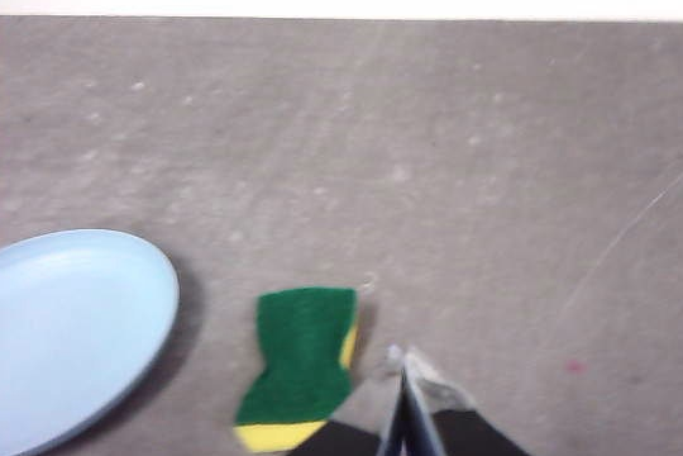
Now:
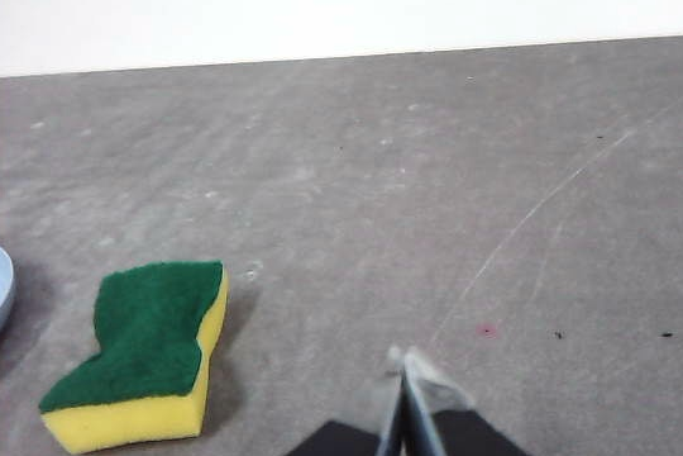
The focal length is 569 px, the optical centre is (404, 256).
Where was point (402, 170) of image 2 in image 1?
[492, 179]
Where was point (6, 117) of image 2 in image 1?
[105, 71]
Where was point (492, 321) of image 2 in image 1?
[580, 358]
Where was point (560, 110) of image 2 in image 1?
[643, 117]
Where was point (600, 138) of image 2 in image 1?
[681, 157]
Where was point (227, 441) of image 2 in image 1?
hidden
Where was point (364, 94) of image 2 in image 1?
[449, 74]
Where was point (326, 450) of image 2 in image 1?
on the gripper
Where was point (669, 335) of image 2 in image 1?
out of view
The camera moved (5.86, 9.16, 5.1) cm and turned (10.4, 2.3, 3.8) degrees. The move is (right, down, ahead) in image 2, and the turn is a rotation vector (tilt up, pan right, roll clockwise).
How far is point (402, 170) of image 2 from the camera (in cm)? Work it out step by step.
In image 1: (492, 179)
Lens distortion: small
Corrected for the turn = (492, 179) rotated by (-10.4, -2.3, -3.8) degrees = (466, 278)
Parallax in y = 278 − 170 = 108 px
Pixels from centre = 278 − 256 = 22 px
Depth = (focal length × move down − pixels from centre × move ahead) ÷ parallax = (569 × 9.16 − 22 × 5.1) ÷ 108 = (5212.04 − 112.2) ÷ 108 = 5099.84 ÷ 108 = 47.2 cm
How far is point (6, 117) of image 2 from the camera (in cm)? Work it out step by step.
In image 1: (105, 71)
Lens distortion: small
Corrected for the turn = (105, 71) rotated by (-10.4, -2.3, -3.8) degrees = (79, 197)
Parallax in y = 197 − 117 = 80 px
Pixels from centre = 197 − 256 = -59 px
Depth = (focal length × move down − pixels from centre × move ahead) ÷ parallax = (569 × 9.16 − (-59) × 5.1) ÷ 80 = (5212.04 − (-300.9)) ÷ 80 = 5512.94 ÷ 80 = 68.9 cm
